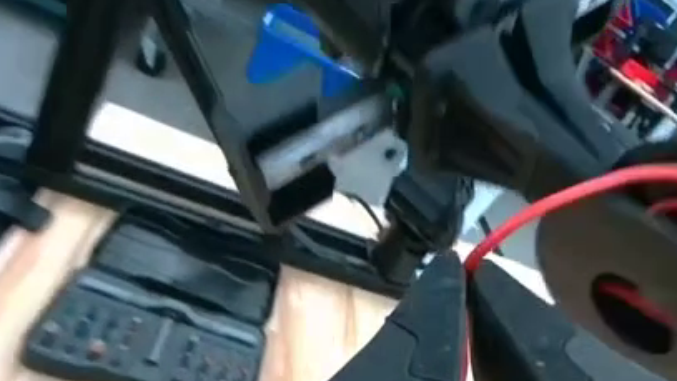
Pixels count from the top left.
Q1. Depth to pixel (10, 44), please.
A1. 204.2 cm

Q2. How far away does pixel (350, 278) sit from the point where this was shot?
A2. 60.7 cm

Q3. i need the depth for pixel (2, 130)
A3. 52.5 cm

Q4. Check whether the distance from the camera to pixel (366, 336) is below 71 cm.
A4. yes

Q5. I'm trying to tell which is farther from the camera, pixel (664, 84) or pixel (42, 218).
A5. pixel (664, 84)

